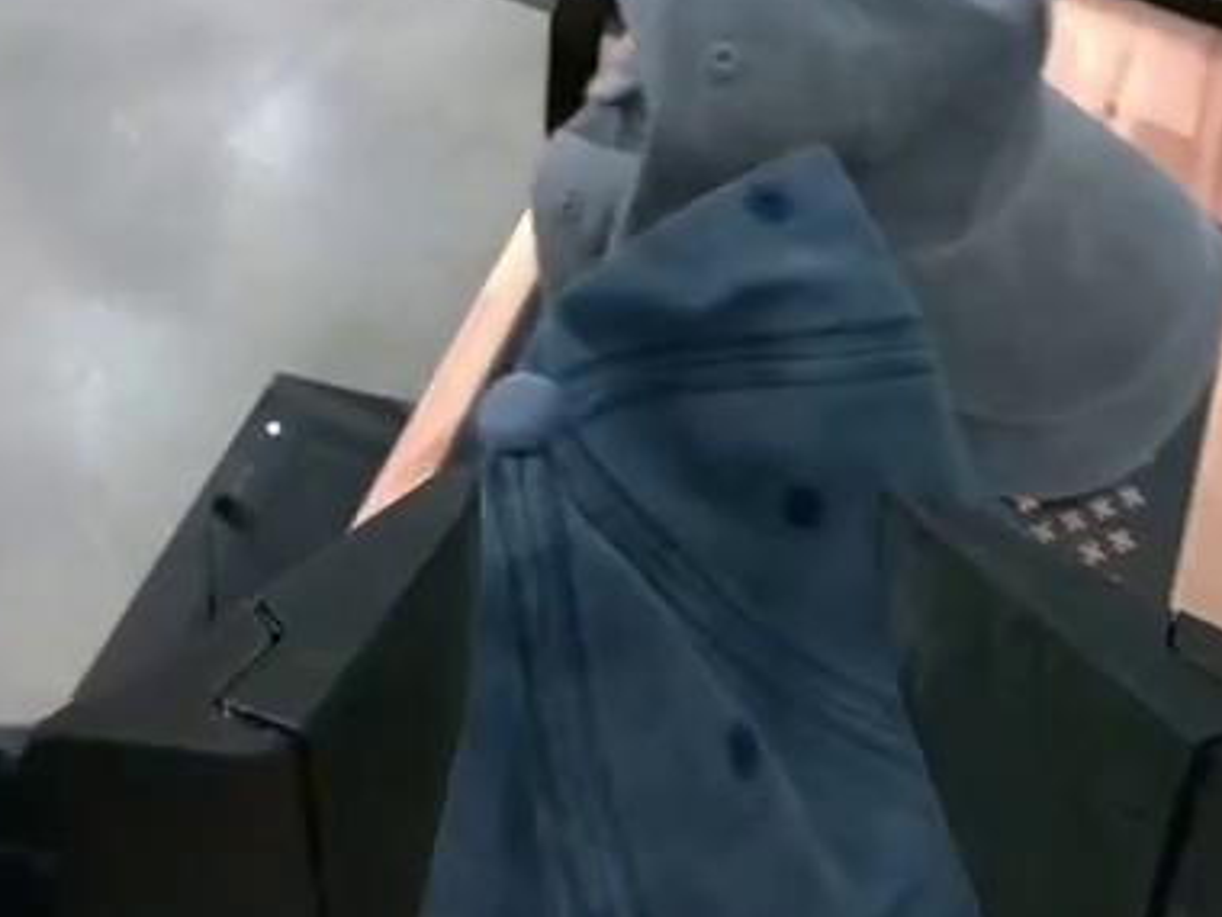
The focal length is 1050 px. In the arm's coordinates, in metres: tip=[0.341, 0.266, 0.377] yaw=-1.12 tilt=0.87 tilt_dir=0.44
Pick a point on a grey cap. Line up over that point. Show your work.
Grey cap: at (879, 127)
Going straight down, the gripper lands at: (655, 695)
Gap right in the picture ≈ 0.055 m
Gap up in the picture ≈ 0.128 m
Picture right, in the arm's axes = (cos(yaw), sin(yaw)) = (cos(-1.12), sin(-1.12)) = (0.436, -0.900)
Picture up, in the arm's axes = (-sin(yaw), cos(yaw)) = (0.900, 0.436)
Move = gap right × picture right + gap up × picture up = 0.055 × (0.436, -0.900) + 0.128 × (0.900, 0.436) = (0.139, 0.006) m
Goal = tip + move = (0.341, 0.266) + (0.139, 0.006) = (0.480, 0.272) m
Distance to move = √(0.139² + 0.006²) = 0.139 m
Lined up before moving (within 0.02 m)? 0.139 ≥ 0.02, so no
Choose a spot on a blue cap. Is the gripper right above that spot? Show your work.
Blue cap: at (686, 577)
Going straight down, the gripper lands at: (655, 695)
Gap right in the picture ≈ 0.006 m
Gap up in the picture ≈ 0.022 m
Picture right, in the arm's axes = (cos(yaw), sin(yaw)) = (cos(-1.12), sin(-1.12)) = (0.436, -0.900)
Picture up, in the arm's axes = (-sin(yaw), cos(yaw)) = (0.900, 0.436)
Move = gap right × picture right + gap up × picture up = 0.006 × (0.436, -0.900) + 0.022 × (0.900, 0.436) = (0.022, 0.004) m
Goal = tip + move = (0.341, 0.266) + (0.022, 0.004) = (0.363, 0.270) m
Distance to move = √(0.022² + 0.004²) = 0.022 m
Lined up (within 0.02 m)? 0.022 ≥ 0.02, so no
